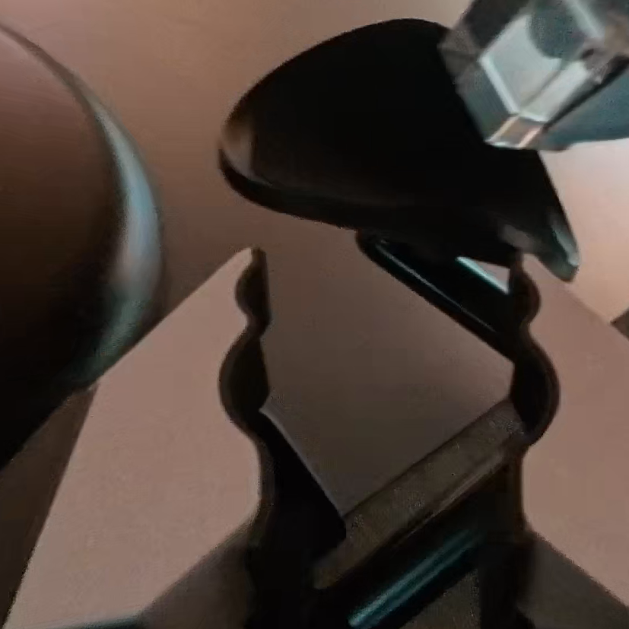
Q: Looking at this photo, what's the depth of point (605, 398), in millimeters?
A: The distance from the camera to point (605, 398) is 86 millimeters.
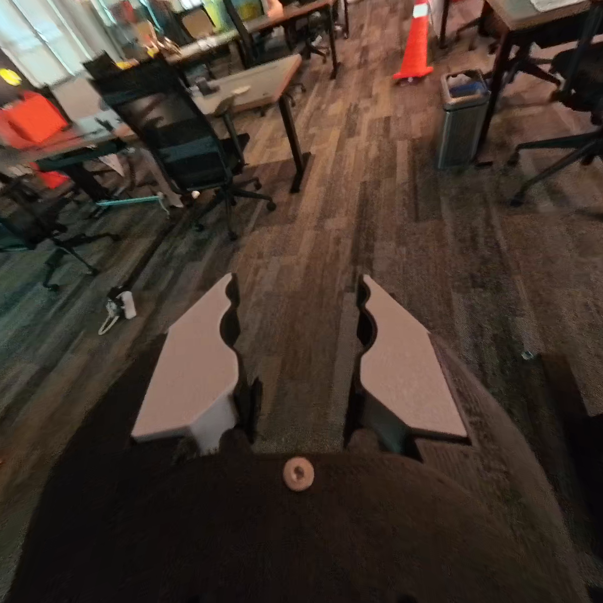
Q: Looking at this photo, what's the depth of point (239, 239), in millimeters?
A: The distance from the camera to point (239, 239) is 1855 millimeters.
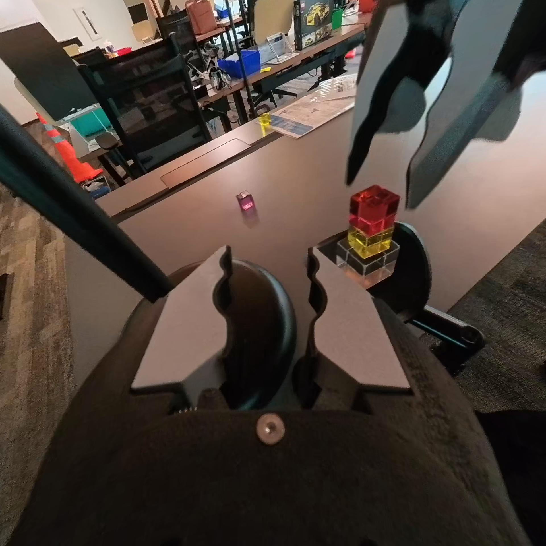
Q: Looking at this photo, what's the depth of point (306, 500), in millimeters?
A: The distance from the camera to point (306, 500) is 41 millimeters.
